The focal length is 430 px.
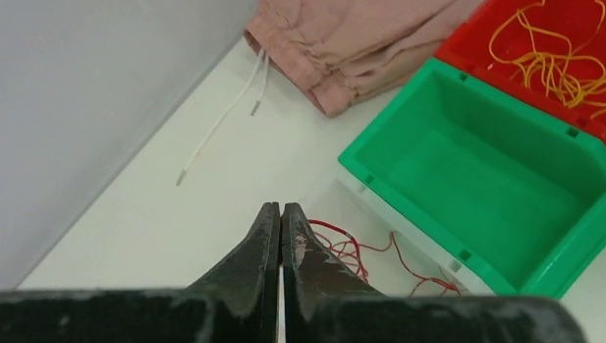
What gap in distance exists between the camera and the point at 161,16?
1.671 ft

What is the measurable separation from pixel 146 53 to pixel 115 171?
0.547 ft

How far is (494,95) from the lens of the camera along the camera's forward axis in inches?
12.72

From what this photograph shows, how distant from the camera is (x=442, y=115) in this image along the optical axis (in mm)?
402

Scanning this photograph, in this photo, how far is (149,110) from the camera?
1.850 feet

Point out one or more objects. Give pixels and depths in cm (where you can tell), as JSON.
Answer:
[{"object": "red cable", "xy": [342, 230]}, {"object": "red bin", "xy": [478, 20], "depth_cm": 35.8}, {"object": "green bin", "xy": [494, 168], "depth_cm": 37.7}, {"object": "white bin", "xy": [358, 192], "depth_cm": 33.5}, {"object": "white drawstring", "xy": [211, 132], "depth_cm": 52.7}]

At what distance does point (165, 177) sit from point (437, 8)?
1.210ft

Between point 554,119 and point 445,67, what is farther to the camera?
point 445,67

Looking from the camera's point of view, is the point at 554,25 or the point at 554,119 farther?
the point at 554,25

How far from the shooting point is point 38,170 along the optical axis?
50.3cm

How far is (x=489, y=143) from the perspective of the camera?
38.2cm

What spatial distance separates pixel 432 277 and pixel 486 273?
3.33 inches

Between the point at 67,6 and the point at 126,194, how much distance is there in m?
0.232

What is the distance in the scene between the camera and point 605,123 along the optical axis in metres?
0.338

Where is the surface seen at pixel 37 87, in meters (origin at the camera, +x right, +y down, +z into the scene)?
(-0.295, -0.093, 0.456)

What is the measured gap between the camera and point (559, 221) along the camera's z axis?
341 mm

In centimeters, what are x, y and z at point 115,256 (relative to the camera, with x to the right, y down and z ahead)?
(-22.7, 10.2, 50.7)

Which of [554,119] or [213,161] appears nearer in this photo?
[554,119]
